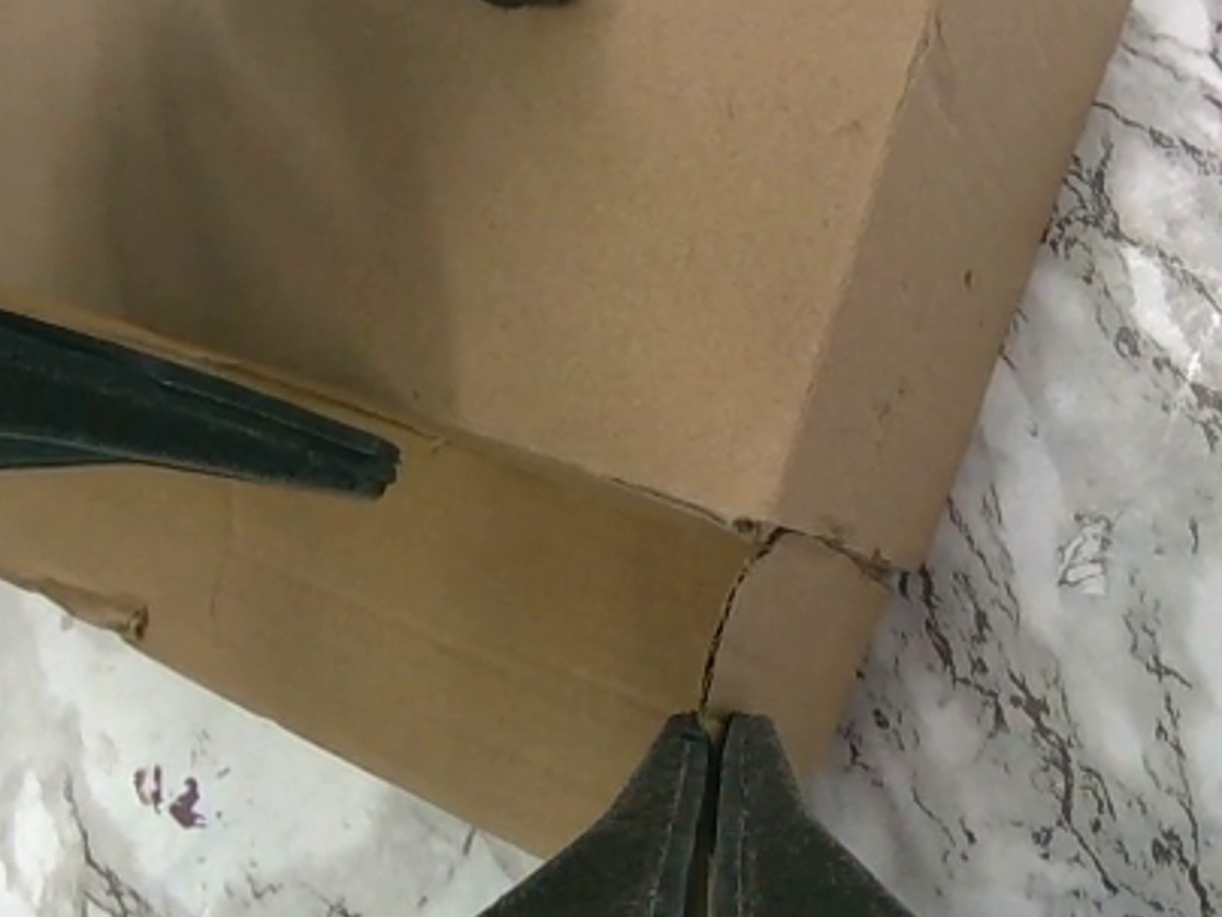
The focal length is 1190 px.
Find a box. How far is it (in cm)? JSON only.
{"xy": [660, 249], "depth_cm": 13.6}
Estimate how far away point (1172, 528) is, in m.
0.17
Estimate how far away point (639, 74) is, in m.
0.14
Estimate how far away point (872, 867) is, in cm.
18.1
